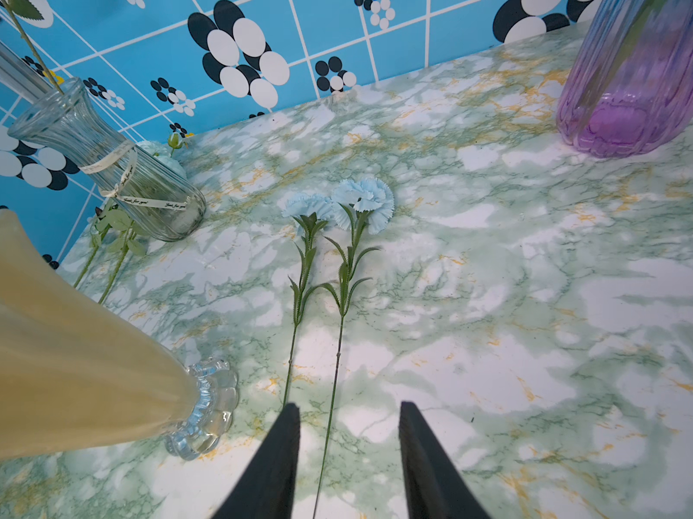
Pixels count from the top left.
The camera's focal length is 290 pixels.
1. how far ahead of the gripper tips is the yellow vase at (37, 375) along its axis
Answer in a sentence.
The yellow vase at (37, 375) lies ahead of the gripper tips, along the gripper axis, by 5.2 centimeters.
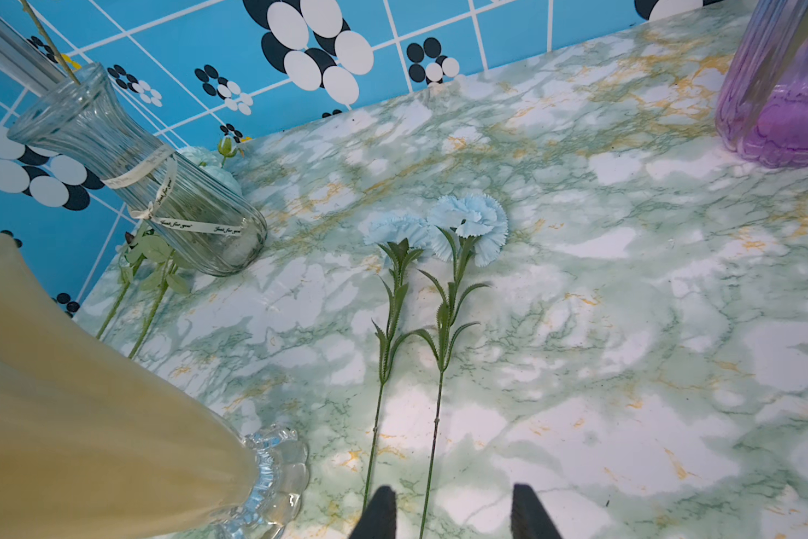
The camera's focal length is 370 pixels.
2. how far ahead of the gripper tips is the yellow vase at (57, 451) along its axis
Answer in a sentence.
The yellow vase at (57, 451) lies ahead of the gripper tips, along the gripper axis, by 5.1 centimeters.
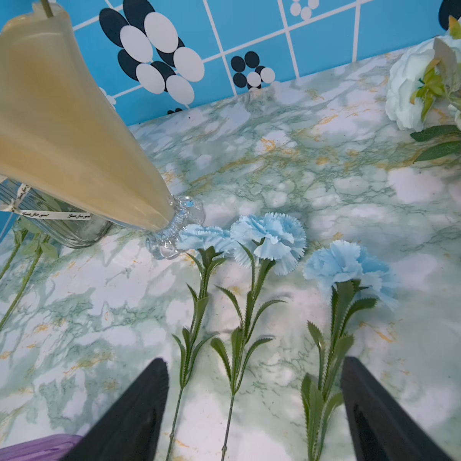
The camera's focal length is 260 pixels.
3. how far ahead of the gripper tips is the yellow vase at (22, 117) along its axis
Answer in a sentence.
The yellow vase at (22, 117) lies ahead of the gripper tips, along the gripper axis, by 11.8 centimeters.
